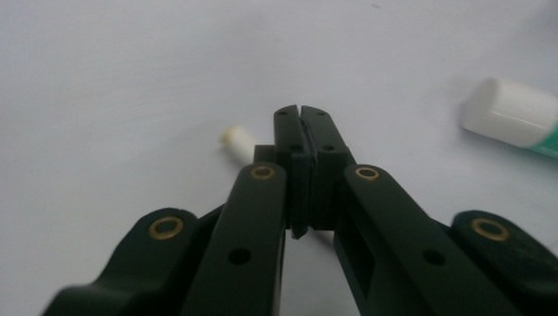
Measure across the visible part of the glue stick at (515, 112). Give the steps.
Real span ≈ 2.5 cm
Endpoints: (507, 142), (524, 84)
Span in the image = √((524 − 507)² + (142 − 84)²) = 60 px
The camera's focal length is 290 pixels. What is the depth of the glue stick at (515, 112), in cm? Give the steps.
Distance from the camera = focal length × real span ÷ span in the image = 290 × 2.5 ÷ 60 = 12.1 cm
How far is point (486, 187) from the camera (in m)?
0.133
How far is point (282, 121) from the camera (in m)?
0.100
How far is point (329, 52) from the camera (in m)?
0.151
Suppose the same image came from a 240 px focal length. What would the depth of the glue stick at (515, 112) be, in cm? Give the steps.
Distance from the camera = focal length × real span ÷ span in the image = 240 × 2.5 ÷ 60 = 10.0 cm
